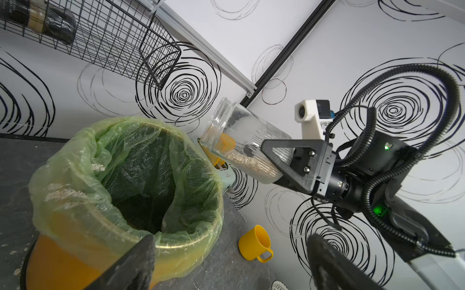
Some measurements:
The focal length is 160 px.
Q: Which way, left or right, would the green liner at (75, 180) travel in the picture if someone kicked it straight at the wide jar at (242, 141)?
A: right
Q: Suppose the green liner at (75, 180) and the oatmeal at (251, 163) swapped spots. In the image, which side of the oatmeal at (251, 163) would the green liner at (75, 180) then be on: left or right?
A: right
